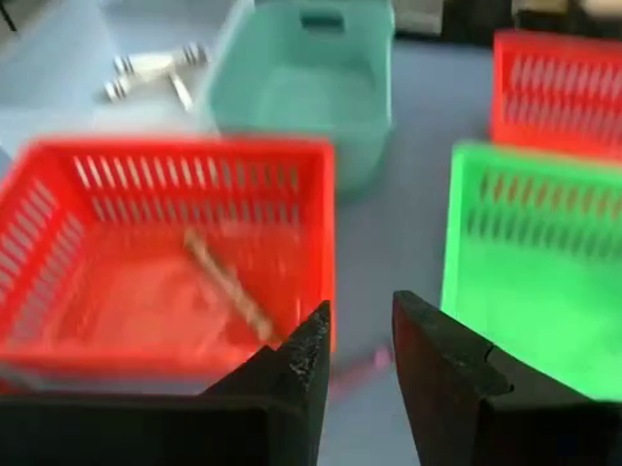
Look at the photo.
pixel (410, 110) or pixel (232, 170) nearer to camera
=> pixel (232, 170)
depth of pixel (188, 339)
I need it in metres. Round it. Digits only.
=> 0.20
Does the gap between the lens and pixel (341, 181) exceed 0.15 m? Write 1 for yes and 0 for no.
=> 1
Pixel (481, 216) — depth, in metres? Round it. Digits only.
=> 0.22
